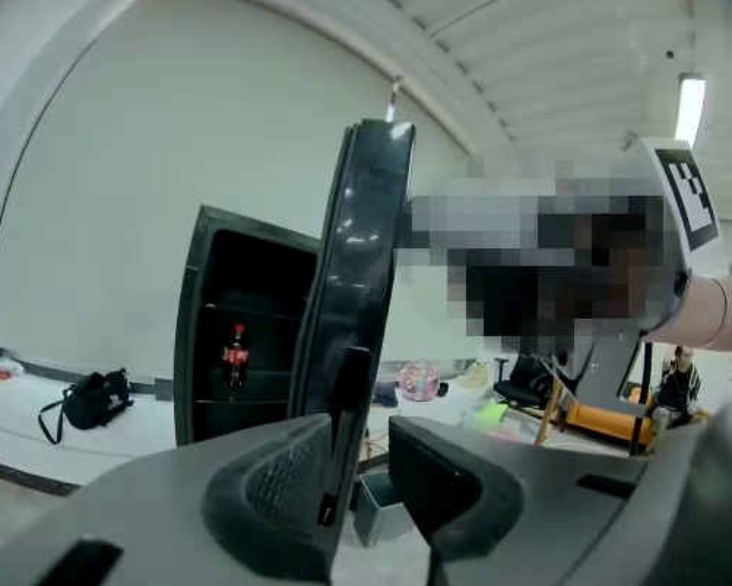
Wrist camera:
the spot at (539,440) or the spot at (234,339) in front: spot at (234,339)
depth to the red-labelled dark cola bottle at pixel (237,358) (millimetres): 475
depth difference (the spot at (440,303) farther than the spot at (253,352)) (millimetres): 1020
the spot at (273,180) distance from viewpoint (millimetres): 884
